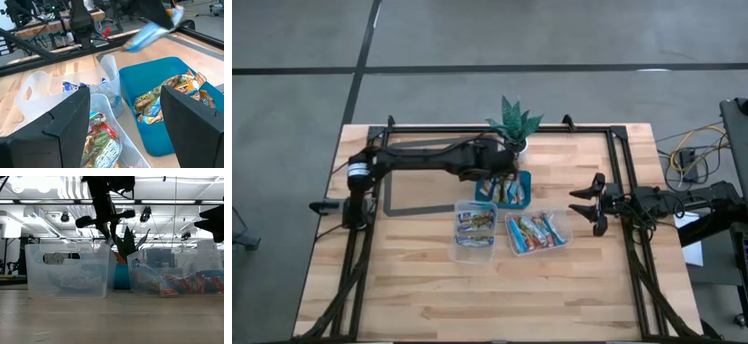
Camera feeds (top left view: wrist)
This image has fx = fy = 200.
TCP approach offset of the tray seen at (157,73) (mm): 289
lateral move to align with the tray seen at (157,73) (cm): right: 9
